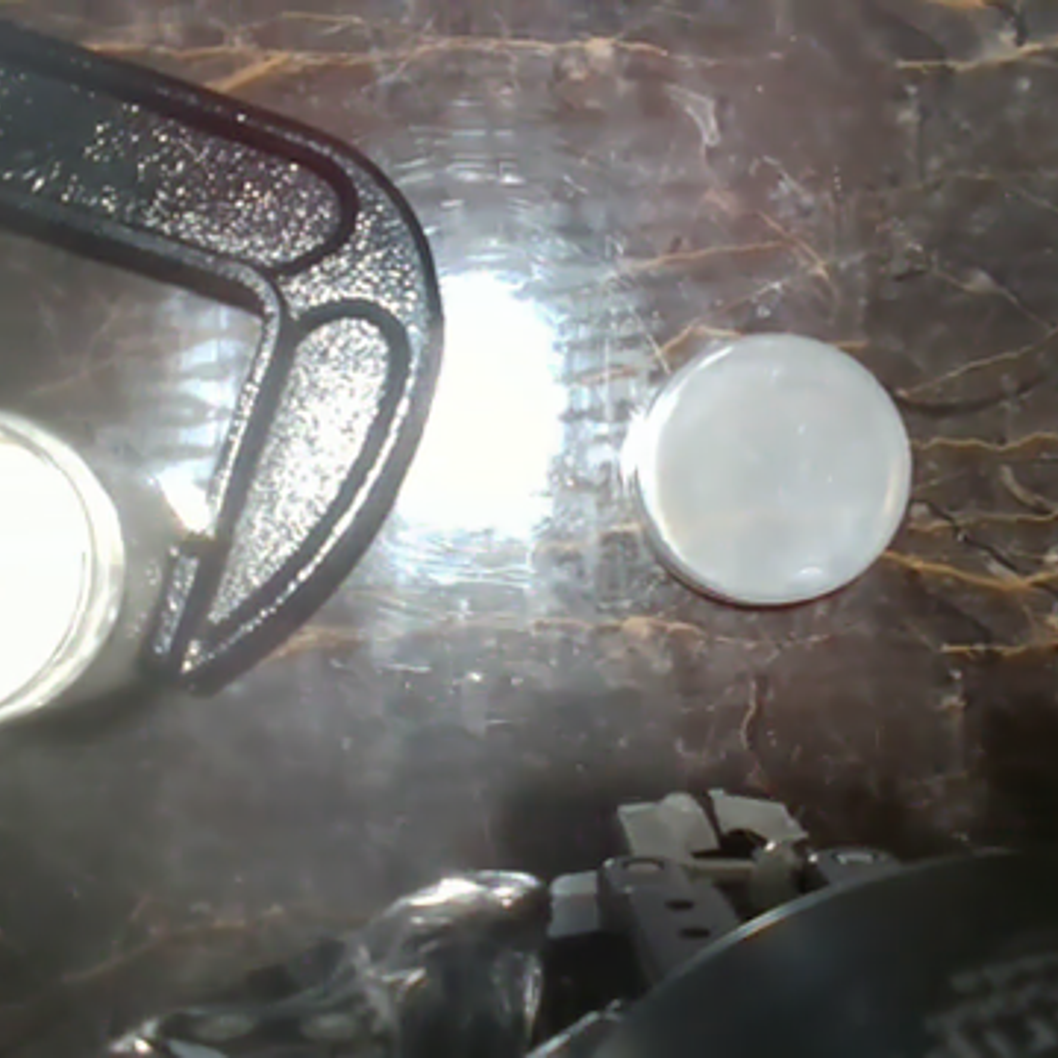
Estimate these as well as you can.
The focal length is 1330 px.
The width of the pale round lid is 0.063 m.
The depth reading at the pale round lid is 0.314 m.
